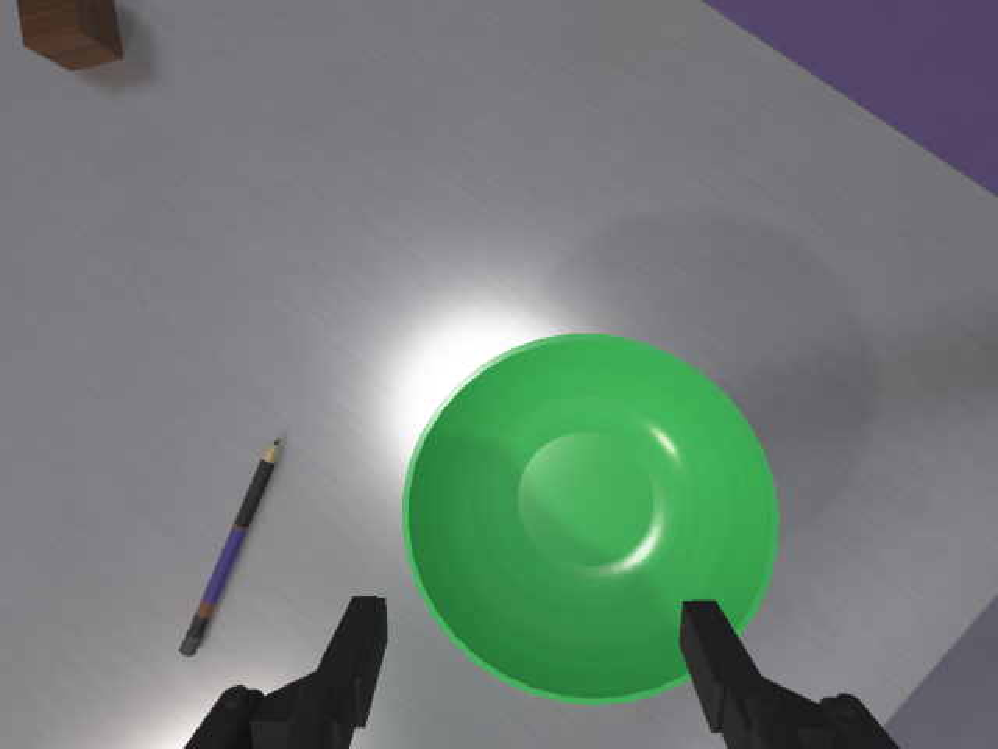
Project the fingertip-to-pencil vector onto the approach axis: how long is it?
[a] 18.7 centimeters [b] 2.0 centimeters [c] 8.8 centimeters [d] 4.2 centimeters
a
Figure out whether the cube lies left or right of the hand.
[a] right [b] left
b
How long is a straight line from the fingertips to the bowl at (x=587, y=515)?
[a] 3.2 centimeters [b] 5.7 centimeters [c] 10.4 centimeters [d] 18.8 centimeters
d
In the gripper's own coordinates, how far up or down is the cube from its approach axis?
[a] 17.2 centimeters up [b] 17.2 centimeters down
a
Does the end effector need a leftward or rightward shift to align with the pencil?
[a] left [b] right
a
